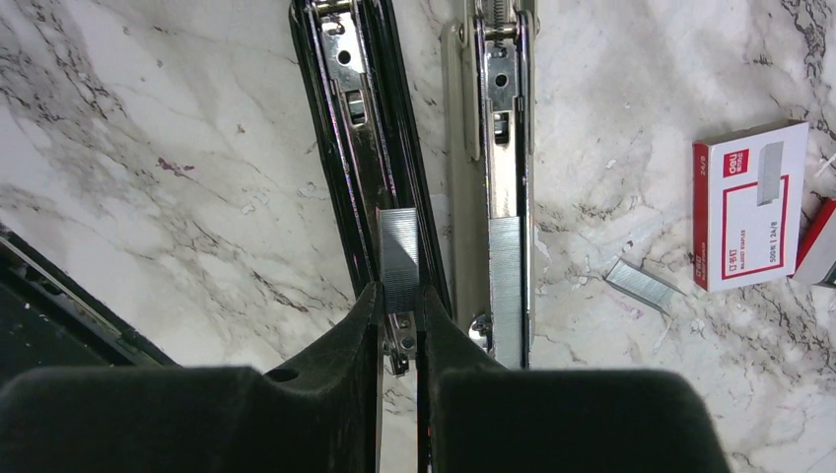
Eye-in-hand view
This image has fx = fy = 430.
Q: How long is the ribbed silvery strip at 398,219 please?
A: 36 mm
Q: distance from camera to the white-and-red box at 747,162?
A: 170 mm
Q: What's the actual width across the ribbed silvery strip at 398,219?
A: 12 mm
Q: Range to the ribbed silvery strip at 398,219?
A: 142 mm
